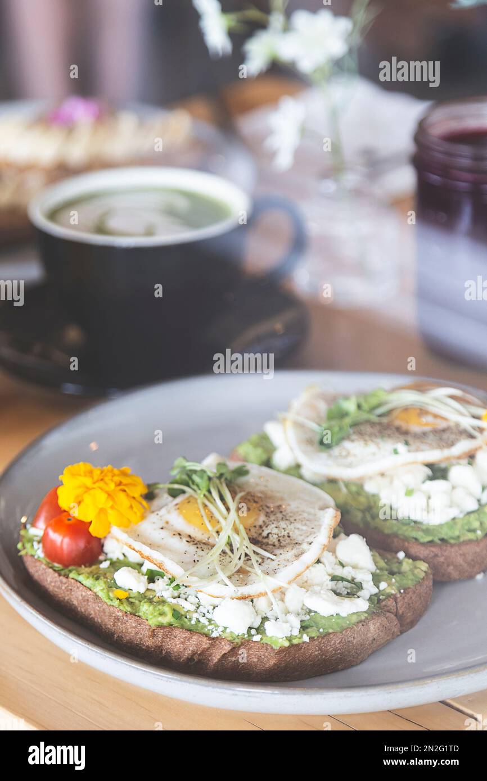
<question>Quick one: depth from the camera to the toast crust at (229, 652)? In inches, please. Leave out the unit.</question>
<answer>17.1</answer>
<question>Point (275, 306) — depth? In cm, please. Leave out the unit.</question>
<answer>66.2</answer>
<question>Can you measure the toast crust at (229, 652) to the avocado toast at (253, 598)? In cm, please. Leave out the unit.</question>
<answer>2.0</answer>
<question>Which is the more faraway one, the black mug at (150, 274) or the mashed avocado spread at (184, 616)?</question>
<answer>black mug</answer>
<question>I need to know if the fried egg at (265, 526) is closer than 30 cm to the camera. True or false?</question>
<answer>false</answer>
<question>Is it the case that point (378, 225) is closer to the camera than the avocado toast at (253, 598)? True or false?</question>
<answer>false</answer>
